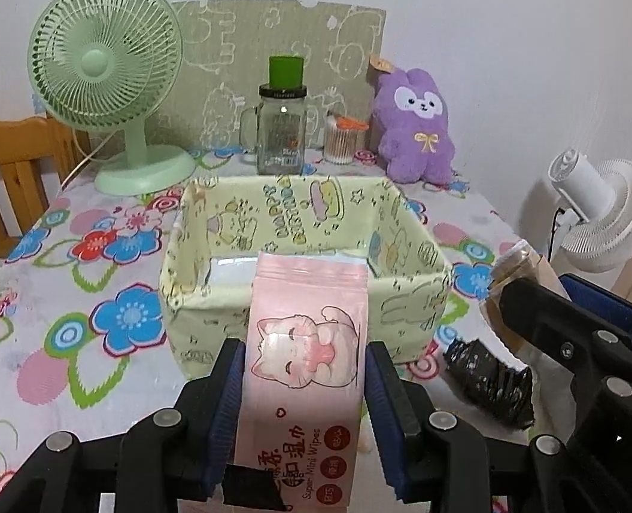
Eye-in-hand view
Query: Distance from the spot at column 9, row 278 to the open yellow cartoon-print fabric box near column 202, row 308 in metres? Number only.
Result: 0.319
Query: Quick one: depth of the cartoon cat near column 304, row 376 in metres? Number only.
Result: 0.114
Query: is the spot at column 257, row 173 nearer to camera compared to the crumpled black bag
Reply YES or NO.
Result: NO
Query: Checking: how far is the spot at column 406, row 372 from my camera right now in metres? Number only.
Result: 0.290
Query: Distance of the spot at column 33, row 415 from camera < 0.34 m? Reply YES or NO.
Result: YES
